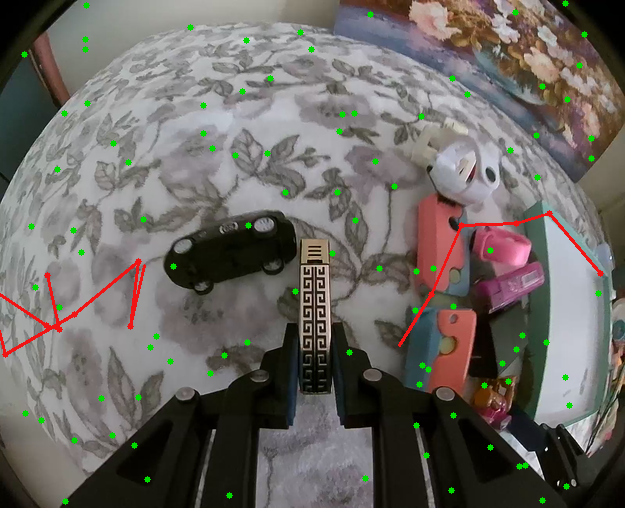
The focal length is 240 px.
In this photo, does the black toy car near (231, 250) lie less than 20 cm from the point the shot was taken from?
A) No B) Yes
B

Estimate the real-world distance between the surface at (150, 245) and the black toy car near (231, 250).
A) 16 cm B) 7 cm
B

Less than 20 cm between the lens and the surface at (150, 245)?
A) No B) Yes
B

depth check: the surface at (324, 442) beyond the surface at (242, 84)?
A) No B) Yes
A

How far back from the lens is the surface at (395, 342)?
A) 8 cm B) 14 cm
B

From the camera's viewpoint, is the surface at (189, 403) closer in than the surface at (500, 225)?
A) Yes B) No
A

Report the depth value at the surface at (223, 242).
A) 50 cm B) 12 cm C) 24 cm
B

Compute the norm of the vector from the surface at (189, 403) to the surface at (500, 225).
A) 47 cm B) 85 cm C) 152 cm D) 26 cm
D

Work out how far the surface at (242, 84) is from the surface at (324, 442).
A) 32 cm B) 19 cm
A

